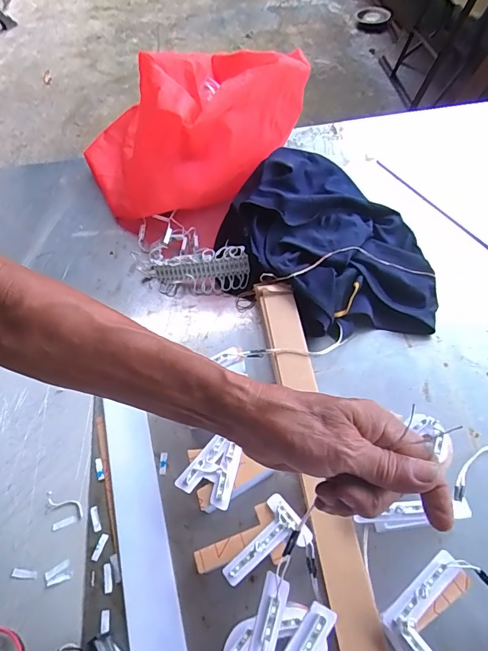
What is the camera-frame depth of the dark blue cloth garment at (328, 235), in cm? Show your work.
Edge pixels: (244, 183), (430, 334)
True span parallel to the image plane ≈ 34.0 cm
Apparent span = √((430 − 244)² + (334 − 183)²) = 240 px
Focal length ≈ 400 px
Distance from the camera = focal length × true span / apparent span = 400 × 34.0 / 240 = 56.7 cm
